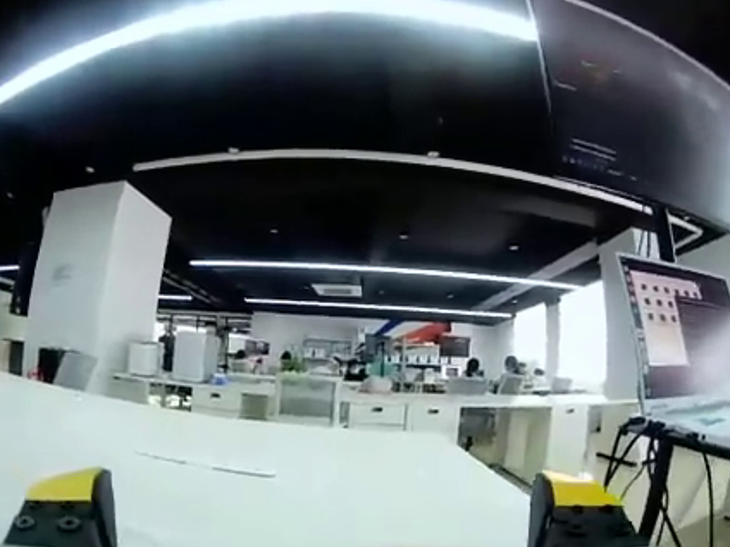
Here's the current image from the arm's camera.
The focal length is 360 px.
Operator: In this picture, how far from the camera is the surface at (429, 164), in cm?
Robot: 306.5 centimetres
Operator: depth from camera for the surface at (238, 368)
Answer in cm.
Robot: 499.4 centimetres
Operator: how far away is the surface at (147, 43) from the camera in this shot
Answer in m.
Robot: 1.760 metres
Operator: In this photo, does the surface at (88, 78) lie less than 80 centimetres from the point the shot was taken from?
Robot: no
